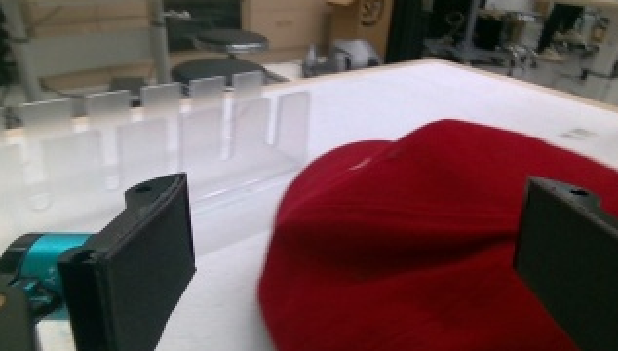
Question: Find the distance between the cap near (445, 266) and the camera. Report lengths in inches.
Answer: The depth is 5.6 inches.

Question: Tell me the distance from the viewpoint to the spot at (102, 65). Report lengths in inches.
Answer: Approximately 70.5 inches.

